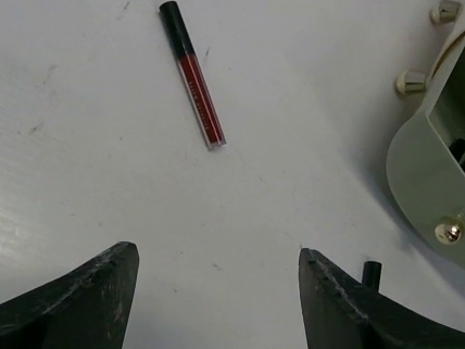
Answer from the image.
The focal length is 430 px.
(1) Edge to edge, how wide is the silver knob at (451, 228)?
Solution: Roughly 2.3 cm
